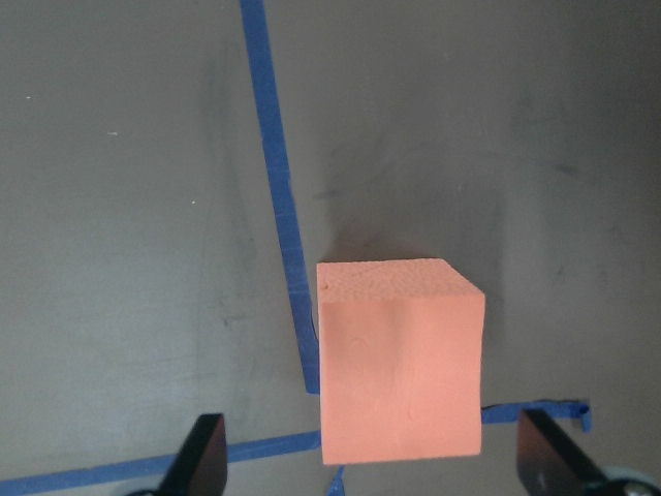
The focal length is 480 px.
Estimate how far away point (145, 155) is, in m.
0.211
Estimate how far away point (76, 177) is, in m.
0.211
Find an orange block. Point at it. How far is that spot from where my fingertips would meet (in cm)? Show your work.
Where the fingertips would meet: pixel (368, 422), depth: about 16.0 cm
Orange block: pixel (401, 361), depth: about 17.1 cm
Forward = object depth - fingertip depth = 17.1 - 16.0 = 1.1 cm
Right of the fingertips: about 1.3 cm
Down from the fingertips: about -1.8 cm
Distance = sqrt(forward^2 + right^2 + down^2) = sqrt(1.1^2 + 1.3^2 + (-1.8)^2) = 2.5 cm
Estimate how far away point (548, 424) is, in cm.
13.2
